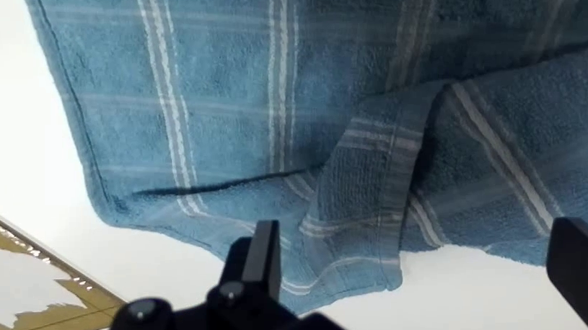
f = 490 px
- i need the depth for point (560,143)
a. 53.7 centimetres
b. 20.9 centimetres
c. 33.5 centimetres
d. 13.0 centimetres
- b
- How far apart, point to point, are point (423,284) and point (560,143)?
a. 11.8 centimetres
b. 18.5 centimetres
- b
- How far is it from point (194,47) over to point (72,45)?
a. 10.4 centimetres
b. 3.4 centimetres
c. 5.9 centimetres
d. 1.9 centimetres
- c
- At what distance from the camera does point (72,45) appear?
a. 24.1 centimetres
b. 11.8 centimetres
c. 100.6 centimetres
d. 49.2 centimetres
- a
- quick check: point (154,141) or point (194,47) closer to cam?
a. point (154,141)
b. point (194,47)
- b
